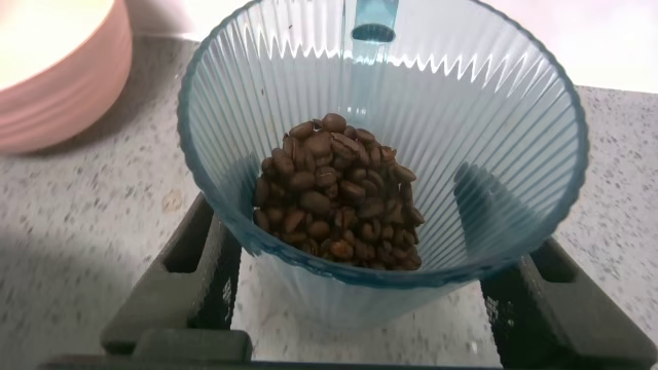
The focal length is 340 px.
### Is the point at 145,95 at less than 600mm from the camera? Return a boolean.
true

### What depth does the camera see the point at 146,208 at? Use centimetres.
19.8

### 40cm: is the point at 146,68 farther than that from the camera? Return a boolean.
false

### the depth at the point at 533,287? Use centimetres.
7.9

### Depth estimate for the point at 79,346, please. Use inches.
6.3

